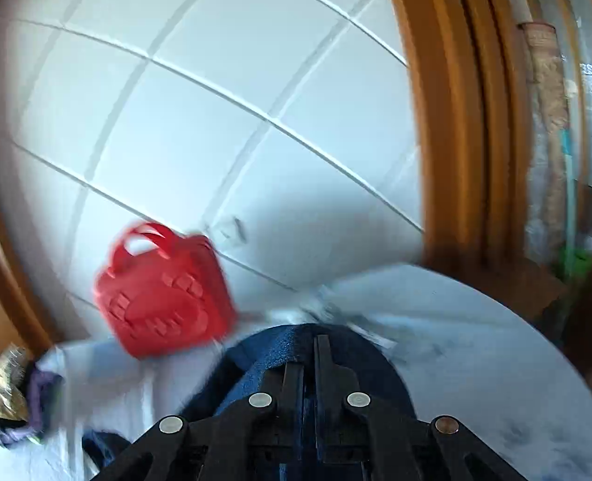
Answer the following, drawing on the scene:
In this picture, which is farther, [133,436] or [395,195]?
[395,195]

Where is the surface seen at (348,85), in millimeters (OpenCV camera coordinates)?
(146, -449, 736)

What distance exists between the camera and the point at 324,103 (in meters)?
0.748

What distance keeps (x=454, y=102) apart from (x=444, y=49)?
170mm

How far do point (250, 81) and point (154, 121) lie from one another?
0.281 meters

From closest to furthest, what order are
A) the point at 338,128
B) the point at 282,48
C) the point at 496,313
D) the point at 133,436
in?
the point at 133,436 → the point at 496,313 → the point at 282,48 → the point at 338,128

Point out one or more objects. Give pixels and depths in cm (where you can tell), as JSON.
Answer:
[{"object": "table", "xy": [472, 347], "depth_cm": 41.5}, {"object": "blue garment", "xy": [291, 343]}]

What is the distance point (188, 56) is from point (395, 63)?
59.3 cm

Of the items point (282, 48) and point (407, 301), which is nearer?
point (407, 301)

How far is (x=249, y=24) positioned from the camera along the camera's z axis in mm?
619

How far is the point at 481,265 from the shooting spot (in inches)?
36.17

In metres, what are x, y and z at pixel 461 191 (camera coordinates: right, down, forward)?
(0.517, -0.166, 0.793)

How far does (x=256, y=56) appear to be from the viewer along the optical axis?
664 mm

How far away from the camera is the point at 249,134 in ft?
2.455

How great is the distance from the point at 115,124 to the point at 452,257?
115.4 centimetres

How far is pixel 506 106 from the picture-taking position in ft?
2.183

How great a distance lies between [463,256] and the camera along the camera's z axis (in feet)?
2.868
